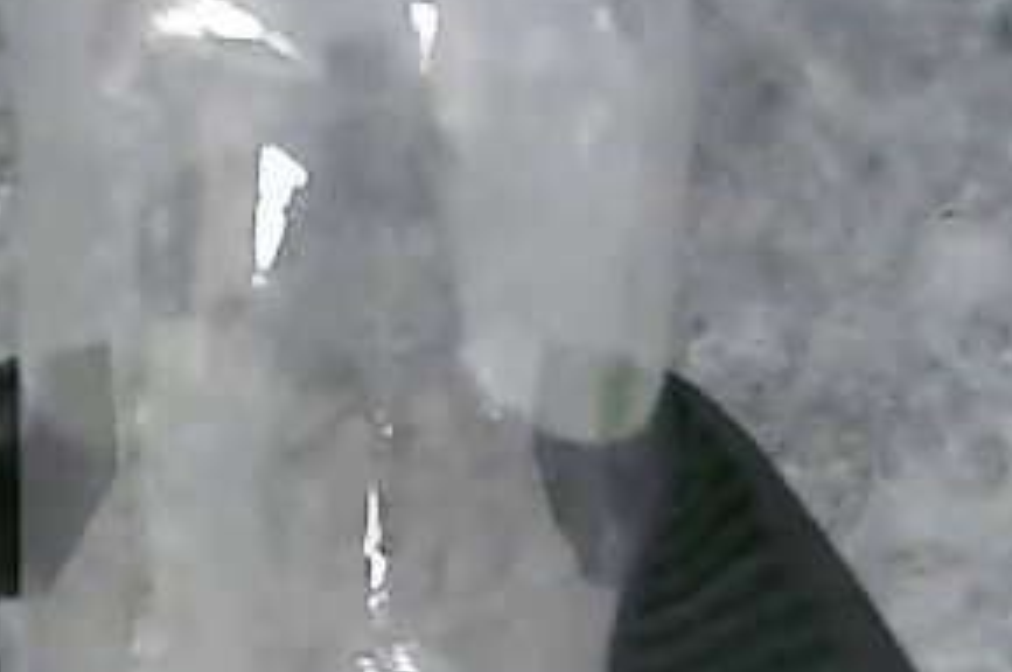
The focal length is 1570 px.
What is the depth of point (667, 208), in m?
0.134
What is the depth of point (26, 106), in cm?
12.5
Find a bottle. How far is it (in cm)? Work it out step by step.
Location: (351, 19)
Endpoints: (23, 234), (674, 241)
Size in the image = √((674 - 23)² + (241 - 234)²) = 651 px
Physical size ≈ 5.4 cm
Distance = focal length × physical size / size in the image = 1570 × 5.4 / 651 = 13.0 cm
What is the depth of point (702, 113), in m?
0.135
